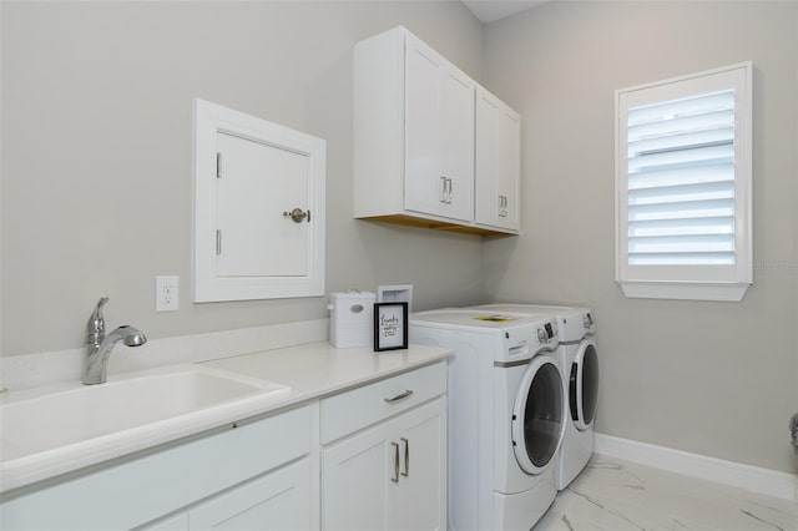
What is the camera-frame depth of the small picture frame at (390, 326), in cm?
180.3
